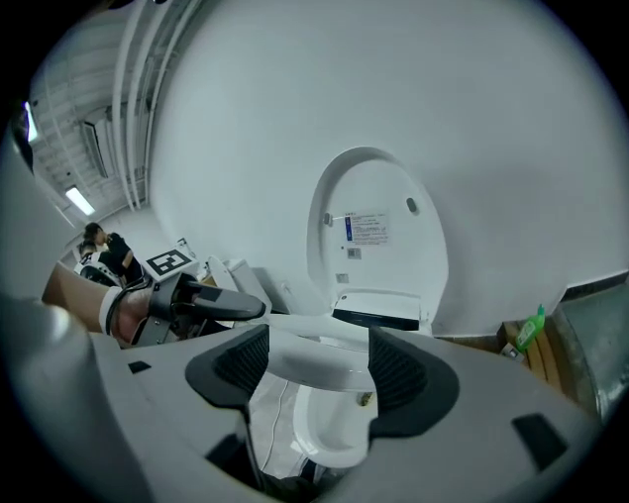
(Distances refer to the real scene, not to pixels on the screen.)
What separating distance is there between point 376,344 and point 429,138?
1.674 feet

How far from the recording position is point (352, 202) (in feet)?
1.490

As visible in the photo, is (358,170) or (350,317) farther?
(350,317)

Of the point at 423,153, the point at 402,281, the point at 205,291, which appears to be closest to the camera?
the point at 205,291

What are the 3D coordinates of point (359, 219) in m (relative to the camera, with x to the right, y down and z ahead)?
(0.142, -0.103, 0.460)

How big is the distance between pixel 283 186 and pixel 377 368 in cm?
66.8

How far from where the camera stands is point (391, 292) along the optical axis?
18.47 inches

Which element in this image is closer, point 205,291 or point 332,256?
point 205,291

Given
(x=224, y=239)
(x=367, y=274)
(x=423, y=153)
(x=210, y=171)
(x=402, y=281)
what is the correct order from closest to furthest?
(x=423, y=153) < (x=402, y=281) < (x=367, y=274) < (x=210, y=171) < (x=224, y=239)

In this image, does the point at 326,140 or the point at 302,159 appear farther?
the point at 302,159

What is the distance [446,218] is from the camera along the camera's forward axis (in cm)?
36.1

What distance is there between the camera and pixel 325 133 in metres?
0.426

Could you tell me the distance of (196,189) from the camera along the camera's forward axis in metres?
1.033

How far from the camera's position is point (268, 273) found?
3.427 feet

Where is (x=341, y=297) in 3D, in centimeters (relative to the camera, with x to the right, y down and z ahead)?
(11.0, 19.1, 59.9)

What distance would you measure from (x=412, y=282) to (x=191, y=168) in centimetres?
162.5

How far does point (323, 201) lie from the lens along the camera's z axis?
499 mm

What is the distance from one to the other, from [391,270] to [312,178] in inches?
16.80

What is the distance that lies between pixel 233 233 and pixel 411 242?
107.8cm

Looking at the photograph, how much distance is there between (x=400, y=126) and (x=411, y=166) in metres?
0.122

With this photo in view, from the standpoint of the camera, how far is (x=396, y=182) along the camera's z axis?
360mm

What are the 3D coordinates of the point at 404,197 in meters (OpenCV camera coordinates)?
(0.245, -0.148, 0.360)

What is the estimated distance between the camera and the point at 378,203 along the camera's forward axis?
41.0 cm
